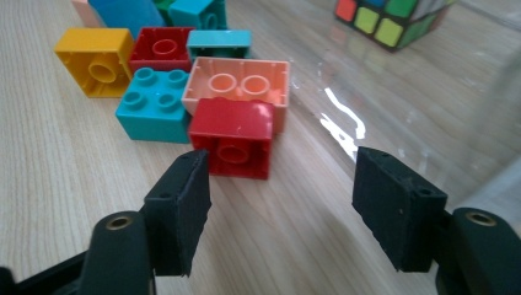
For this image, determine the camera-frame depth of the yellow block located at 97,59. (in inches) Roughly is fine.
Roughly 5 inches
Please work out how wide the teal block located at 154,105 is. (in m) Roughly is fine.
Roughly 0.03 meters
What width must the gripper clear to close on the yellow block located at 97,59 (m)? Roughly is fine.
Roughly 0.03 meters
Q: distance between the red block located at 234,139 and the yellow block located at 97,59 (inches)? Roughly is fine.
Roughly 4 inches
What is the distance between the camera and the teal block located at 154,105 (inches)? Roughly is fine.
Roughly 5 inches
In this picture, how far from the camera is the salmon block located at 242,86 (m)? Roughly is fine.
Roughly 0.13 meters
